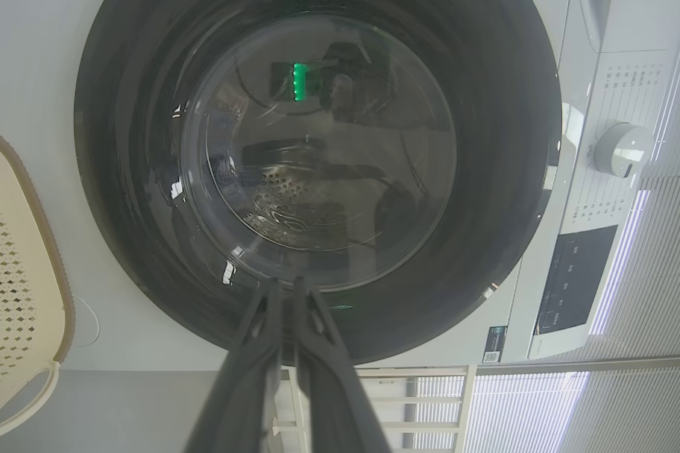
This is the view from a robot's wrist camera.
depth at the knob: 40 cm
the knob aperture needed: 6 cm
